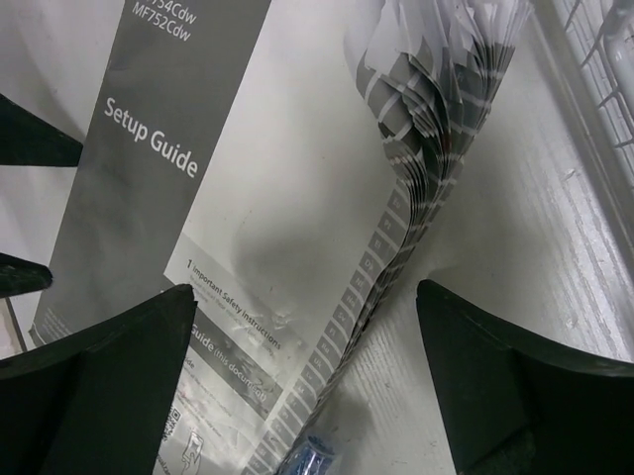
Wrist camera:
> Is it the case that pixel (602,442) lies farther from the camera than pixel (286,140)?
Options: Yes | No
No
> How far from the camera would you say pixel (4,346) is?
Options: 5.7 inches | 10.8 inches
10.8 inches
> Of pixel (175,320) and pixel (135,135), is the latter farther from the camera?
Options: Yes | No
Yes
> What's the camera's distance to pixel (385,349)?
Options: 1.6 inches | 12.4 inches | 3.1 inches | 6.2 inches
6.2 inches
> Estimate how far from the lens pixel (140,452) is.
Options: 8.1 inches | 4.0 inches | 1.0 inches | 2.0 inches
4.0 inches
